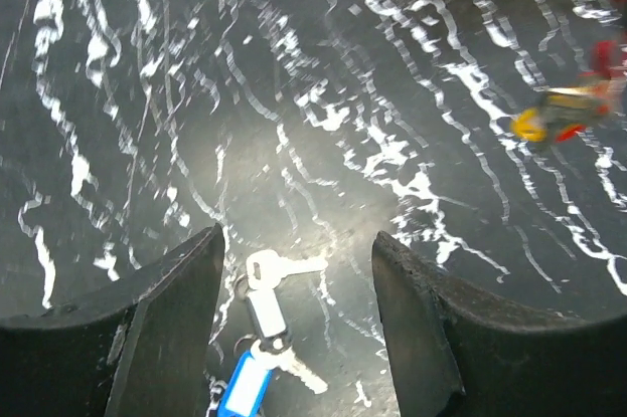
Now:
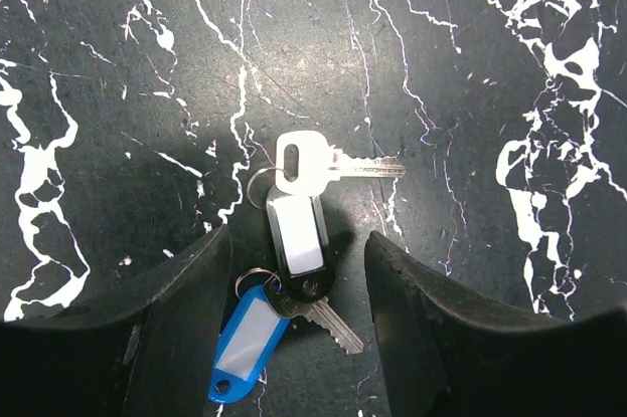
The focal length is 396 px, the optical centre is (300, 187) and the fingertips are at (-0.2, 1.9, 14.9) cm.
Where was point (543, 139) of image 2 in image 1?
[409, 231]
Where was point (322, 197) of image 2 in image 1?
[279, 291]
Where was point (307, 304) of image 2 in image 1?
[280, 356]
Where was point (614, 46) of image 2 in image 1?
[435, 172]
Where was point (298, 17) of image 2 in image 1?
[249, 197]
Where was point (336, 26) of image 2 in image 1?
[270, 198]
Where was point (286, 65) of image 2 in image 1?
[247, 221]
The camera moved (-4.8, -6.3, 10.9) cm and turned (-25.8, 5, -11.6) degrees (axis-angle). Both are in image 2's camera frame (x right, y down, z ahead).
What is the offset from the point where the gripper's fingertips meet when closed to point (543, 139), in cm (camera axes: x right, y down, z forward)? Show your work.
Match in image 1: (409, 231)
Lens distortion: small
Without the rotation = (409, 231) rotated by (25.8, -5, 11.6) degrees = (383, 68)
Shift in x = 383 − 543 = -160 px
Pixels from centre = 383 − 300 = 83 px
Depth = (focal length × move right − pixels from centre × move ahead) / shift = (396 × (-4.8) − 83 × 10.9) / (-160) = (-1900.8 − 904.7) / (-160) = -2805.5 / (-160) = 17.5 cm
Right of the camera ≈ 10.9 cm
Down from the camera ≈ -2.2 cm
Offset = (right, down, depth) − fingertips = (10.9, -2.2, 17.5) − (-0.2, 1.9, 14.9) = (11.1, -4.1, 2.6) cm
Would closing now pinch that exact spot? no
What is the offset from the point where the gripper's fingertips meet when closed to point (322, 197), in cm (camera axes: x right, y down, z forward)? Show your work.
Match in image 1: (279, 291)
Lens distortion: small
Without the rotation = (279, 291) rotated by (25.8, -5, 11.6) degrees = (242, 101)
Shift in y = 101 − 197 = -96 px
Pixels from centre = 101 − 187 = -86 px
Depth = (focal length × move down − pixels from centre × move ahead) / shift = (396 × (-6.3) − (-86) × 10.9) / (-96) = (-2494.8 − (-937.4)) / (-96) = -1557.4 / (-96) = 16.2 cm
Right of the camera = (x − centre x) × depth / focal length = (322 − 300) × 16.2 / 396 = 0.9 cm
Down from the camera = (y − centre y) × depth / focal length = (197 − 187) × 16.2 / 396 = 0.4 cm
Offset = (right, down, depth) − fingertips = (0.9, 0.4, 16.2) − (-0.2, 1.9, 14.9) = (1.1, -1.5, 1.3) cm
Would closing now pinch that exact spot? no
